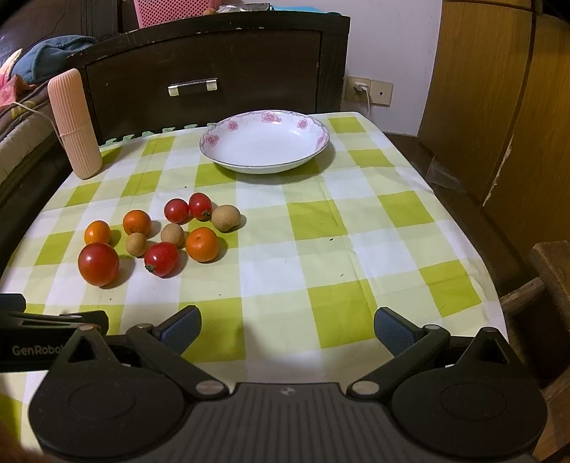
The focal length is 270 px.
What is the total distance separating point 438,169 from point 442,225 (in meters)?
0.663

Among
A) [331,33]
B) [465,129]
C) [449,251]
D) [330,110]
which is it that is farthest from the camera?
[465,129]

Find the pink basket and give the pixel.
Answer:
(171,11)

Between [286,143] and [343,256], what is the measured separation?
0.216 m

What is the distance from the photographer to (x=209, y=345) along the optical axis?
19.0 centimetres

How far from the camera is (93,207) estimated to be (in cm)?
29.6

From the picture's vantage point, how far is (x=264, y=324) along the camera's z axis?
0.668 ft

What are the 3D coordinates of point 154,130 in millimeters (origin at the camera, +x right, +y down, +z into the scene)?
(-261, -232, 445)

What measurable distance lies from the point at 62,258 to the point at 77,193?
0.465 ft

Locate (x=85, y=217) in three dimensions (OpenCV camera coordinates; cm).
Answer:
(-27.3, -4.1, 28.4)

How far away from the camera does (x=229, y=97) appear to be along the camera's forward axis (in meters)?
0.423

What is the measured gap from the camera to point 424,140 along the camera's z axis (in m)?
0.841

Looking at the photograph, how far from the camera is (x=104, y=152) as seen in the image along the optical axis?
0.400 meters

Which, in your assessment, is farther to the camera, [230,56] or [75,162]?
[230,56]

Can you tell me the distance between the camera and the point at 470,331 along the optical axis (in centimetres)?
18.9

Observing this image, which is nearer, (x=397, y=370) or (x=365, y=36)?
(x=397, y=370)

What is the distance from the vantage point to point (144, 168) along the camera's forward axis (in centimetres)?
35.8

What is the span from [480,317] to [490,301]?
0.098ft
